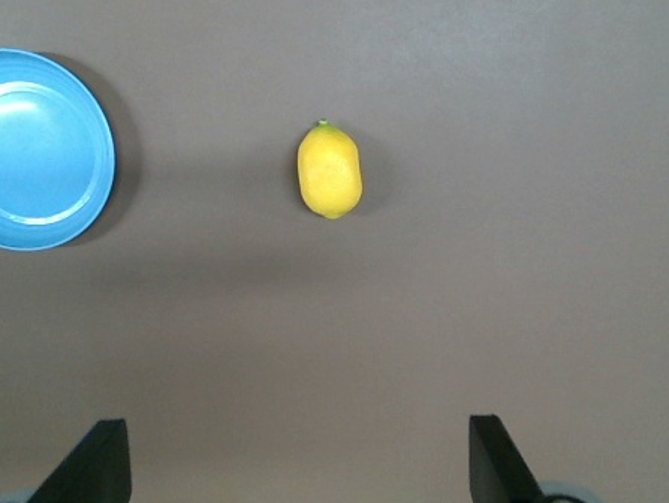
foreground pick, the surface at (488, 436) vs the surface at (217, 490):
The surface at (488, 436).
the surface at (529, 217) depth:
58 cm.
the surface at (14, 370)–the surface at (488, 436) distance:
66 cm.
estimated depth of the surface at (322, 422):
66 cm.
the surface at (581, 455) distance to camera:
66 cm.
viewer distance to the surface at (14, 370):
66 cm.
